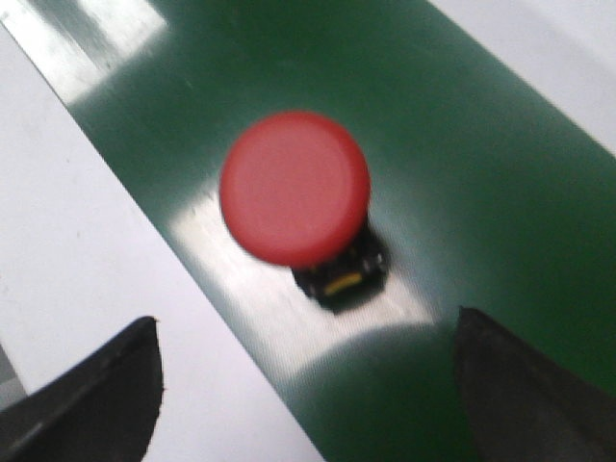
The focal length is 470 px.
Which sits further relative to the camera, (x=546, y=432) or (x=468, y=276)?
(x=468, y=276)

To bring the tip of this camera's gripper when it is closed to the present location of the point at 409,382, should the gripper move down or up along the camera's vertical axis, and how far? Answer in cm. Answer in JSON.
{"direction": "down", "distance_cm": 2.6}

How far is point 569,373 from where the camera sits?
0.08m

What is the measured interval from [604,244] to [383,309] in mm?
80

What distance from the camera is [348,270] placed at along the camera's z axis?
0.491 ft

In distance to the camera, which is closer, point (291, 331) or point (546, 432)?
point (546, 432)

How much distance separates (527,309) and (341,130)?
0.335 ft

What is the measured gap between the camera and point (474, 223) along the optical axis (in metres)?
0.18

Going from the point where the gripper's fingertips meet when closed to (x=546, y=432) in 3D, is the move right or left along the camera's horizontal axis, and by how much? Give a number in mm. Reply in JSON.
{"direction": "right", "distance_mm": 35}

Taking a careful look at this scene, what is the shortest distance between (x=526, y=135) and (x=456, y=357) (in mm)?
105

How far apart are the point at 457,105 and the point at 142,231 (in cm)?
19.0

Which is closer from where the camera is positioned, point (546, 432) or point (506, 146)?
point (546, 432)

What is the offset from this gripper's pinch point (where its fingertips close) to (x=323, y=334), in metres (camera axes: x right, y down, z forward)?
(0.004, 0.011, 0.063)

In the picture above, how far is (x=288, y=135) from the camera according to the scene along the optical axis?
11.4 cm

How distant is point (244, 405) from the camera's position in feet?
0.81

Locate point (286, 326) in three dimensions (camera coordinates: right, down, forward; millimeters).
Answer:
(-7, 41, 183)

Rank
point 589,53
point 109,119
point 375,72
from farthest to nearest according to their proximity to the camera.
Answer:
point 589,53
point 109,119
point 375,72

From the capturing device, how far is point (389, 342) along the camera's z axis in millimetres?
174

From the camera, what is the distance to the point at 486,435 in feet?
0.33

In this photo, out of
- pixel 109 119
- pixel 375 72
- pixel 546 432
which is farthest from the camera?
pixel 109 119

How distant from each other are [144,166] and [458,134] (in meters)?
0.14

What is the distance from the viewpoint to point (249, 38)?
21.8 centimetres

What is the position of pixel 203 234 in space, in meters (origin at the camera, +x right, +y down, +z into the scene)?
(-0.043, 0.006, 0.199)

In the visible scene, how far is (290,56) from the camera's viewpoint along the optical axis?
0.696 feet

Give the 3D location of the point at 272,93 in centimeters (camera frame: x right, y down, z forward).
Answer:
(-1.4, -5.6, 21.0)

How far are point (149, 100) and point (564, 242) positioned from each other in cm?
18.3

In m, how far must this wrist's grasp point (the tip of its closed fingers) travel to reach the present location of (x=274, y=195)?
0.04
